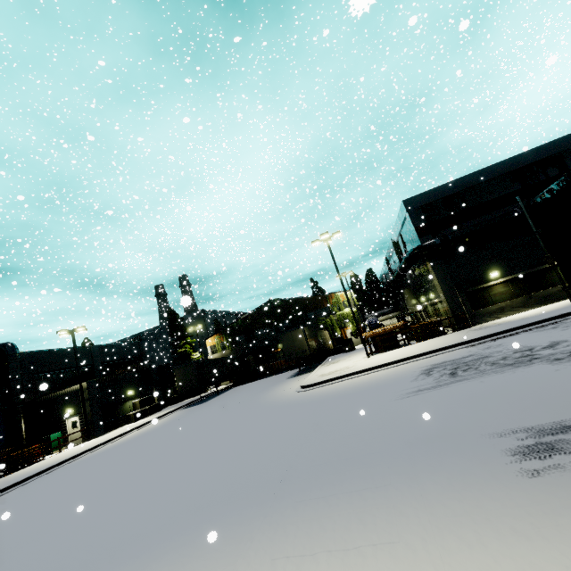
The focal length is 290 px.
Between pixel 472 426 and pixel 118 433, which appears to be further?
pixel 118 433

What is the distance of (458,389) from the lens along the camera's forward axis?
9023 mm

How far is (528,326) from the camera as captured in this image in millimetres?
14828

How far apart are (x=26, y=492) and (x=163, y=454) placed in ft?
25.4

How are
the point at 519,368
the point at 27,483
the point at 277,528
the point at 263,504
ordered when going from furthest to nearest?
the point at 27,483 > the point at 519,368 > the point at 263,504 > the point at 277,528

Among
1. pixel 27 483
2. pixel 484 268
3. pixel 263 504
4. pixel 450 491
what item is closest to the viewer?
pixel 450 491

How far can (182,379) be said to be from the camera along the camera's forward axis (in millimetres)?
29391

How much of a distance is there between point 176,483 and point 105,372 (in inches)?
1392

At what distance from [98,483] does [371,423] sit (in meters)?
11.1

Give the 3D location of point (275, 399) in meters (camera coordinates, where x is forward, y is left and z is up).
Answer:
(17.77, 0.64, -7.08)

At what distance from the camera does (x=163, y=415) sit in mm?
27172

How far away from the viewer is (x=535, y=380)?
307 inches

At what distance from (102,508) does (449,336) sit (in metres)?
19.7

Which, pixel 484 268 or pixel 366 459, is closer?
pixel 366 459

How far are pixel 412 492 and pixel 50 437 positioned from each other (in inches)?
1255

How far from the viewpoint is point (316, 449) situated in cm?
782

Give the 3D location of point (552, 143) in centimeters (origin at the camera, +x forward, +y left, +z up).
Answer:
(2086, -1952, 1040)

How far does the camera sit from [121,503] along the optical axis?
838 cm

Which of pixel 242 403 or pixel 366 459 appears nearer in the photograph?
pixel 366 459

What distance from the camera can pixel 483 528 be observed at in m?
3.58

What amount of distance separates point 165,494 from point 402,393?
832cm

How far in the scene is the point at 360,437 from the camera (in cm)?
766

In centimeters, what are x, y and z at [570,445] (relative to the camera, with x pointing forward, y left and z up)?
(465, -464, -261)
